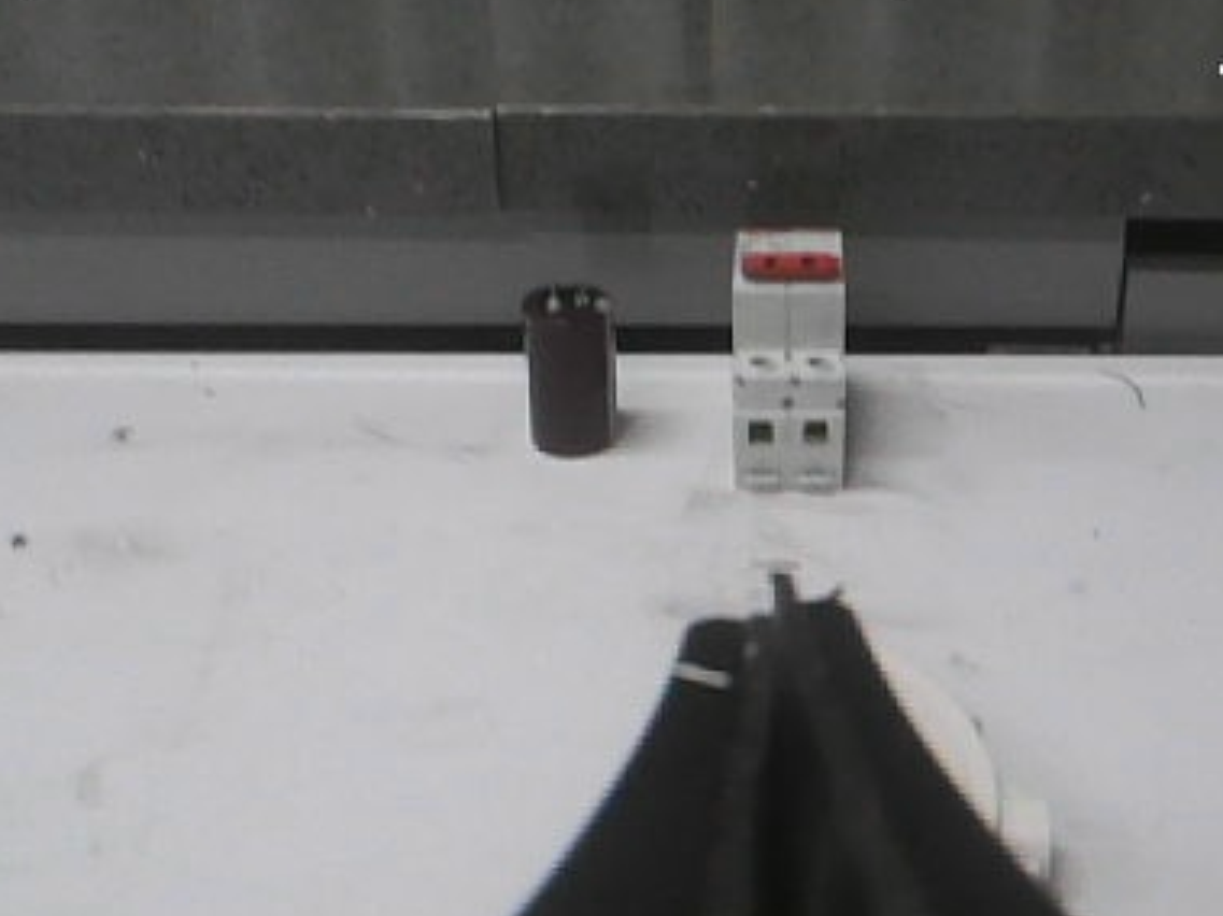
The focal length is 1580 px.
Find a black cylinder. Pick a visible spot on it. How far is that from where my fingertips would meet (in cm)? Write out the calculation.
Where the fingertips would meet: at (789, 733), depth ≈ 11.7 cm
Black cylinder: at (569, 320), depth ≈ 51.0 cm
Ahead = object depth - fingertip depth = 51.0 - 11.7 = 39.3 cm
Right of the fingertips ≈ -6.1 cm
Down from the fingertips ≈ -2.5 cm
Straight-line distance = sqrt(ahead^2 + right^2 + down^2) = sqrt(39.3^2 + (-6.1)^2 + (-2.5)^2) = 39.8 cm
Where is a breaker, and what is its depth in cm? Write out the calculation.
Location: (792, 269)
Edges: (788, 230), (788, 488)
Size in pixels = 488 - 230 = 258 px
Actual size ≈ 8.4 cm
Depth = focal length * actual size / size in pixels = 1580 * 8.4 / 258 = 51.4 cm
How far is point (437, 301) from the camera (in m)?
0.601
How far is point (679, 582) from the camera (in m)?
0.468
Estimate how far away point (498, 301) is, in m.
0.601
